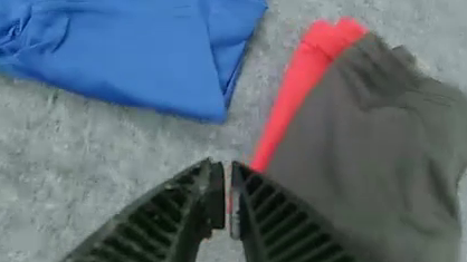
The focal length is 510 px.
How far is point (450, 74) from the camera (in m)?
0.49
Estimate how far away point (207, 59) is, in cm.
35.6
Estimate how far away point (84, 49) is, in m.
0.32
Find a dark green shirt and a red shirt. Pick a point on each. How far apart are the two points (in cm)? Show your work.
Dark green shirt: at (374, 164), depth ≈ 36.9 cm
Red shirt: at (296, 90), depth ≈ 37.3 cm
Difference in the image plane ≈ 7.8 cm
Depth difference = 37.3 - 36.9 = 0.4 cm
Total distance = sqrt(difference in the image plane^2 + depth difference^2) = sqrt(7.8^2 + 0.4^2) = 7.8 cm
